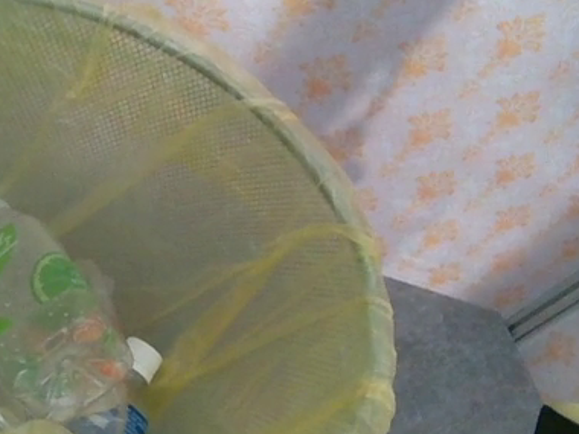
Please tell me the depth of the point at (x=29, y=305) as seen from the camera. Answer in m. Leave out the unit.
=> 0.295
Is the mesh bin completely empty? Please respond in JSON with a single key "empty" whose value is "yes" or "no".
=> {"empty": "no"}
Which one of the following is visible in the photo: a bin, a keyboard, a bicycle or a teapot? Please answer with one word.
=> Bin
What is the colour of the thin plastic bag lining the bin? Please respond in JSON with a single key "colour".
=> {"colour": "yellow"}
How much further from the lens than point (x=390, y=57) is point (x=416, y=291) in m? Leave out the unit.
=> 0.282
Which of point (x=200, y=2) and point (x=470, y=86) is at the front, depth-wise?
=> point (x=200, y=2)
